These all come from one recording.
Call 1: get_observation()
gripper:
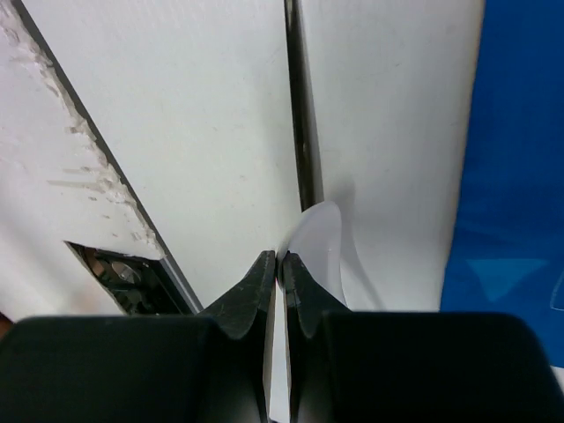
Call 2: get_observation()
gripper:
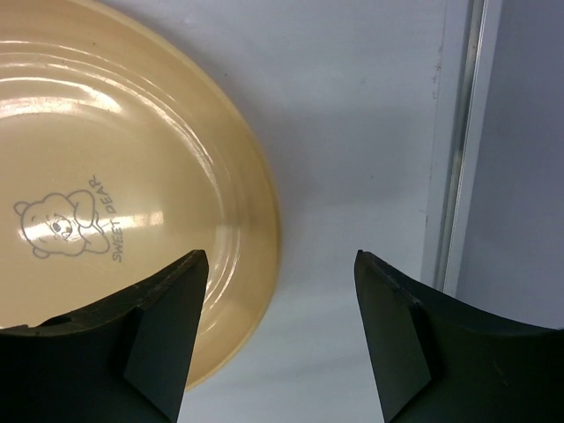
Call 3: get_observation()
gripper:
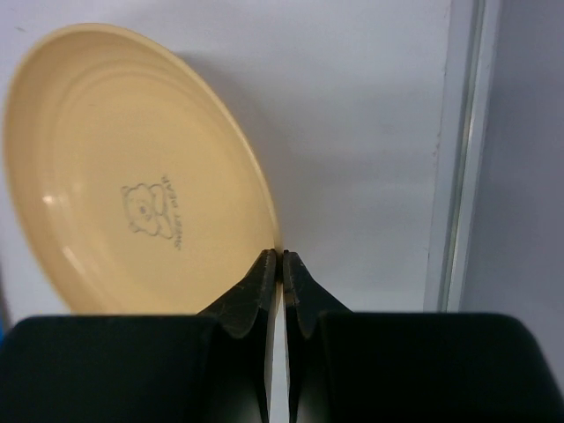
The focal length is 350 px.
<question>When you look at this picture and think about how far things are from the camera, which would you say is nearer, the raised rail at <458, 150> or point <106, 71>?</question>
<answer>Closer: point <106, 71></answer>
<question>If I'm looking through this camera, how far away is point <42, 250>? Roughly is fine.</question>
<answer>The camera is 22 cm from point <42, 250>.</answer>
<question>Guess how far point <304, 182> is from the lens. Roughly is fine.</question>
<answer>Roughly 24 cm.</answer>
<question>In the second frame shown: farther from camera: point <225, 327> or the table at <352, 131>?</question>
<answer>Point <225, 327> sits farther back.</answer>
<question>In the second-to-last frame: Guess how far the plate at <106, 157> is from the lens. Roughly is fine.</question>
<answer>About 15 cm from the camera.</answer>
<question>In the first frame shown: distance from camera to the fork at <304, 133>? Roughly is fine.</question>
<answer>I'd say 15 cm.</answer>
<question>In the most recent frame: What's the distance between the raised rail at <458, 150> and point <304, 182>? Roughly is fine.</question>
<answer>Around 11 cm, point to point.</answer>
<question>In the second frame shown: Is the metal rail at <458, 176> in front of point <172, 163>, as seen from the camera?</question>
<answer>no</answer>
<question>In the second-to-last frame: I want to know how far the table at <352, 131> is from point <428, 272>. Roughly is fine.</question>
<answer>It's about 10 cm.</answer>
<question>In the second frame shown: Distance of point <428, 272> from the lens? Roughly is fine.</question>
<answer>Looks like 21 cm.</answer>
